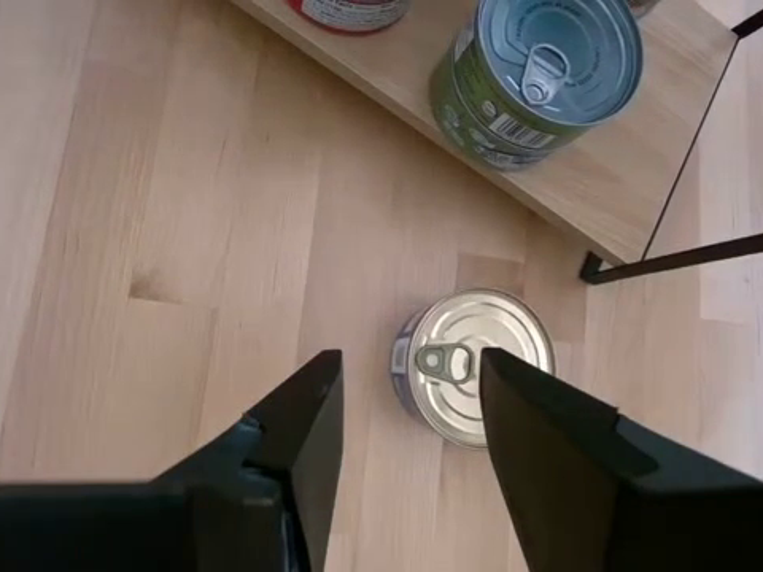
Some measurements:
Q: Robot self-check: advance 40 centimeters in gripper direction; still short of the gold-lidded tin seen at [476, 320]? Answer in JSON.
A: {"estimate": false}
Q: Is the gold-lidded tin seen at [476, 320] leftwards compared to the claw? Answer in JSON.
A: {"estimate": false}
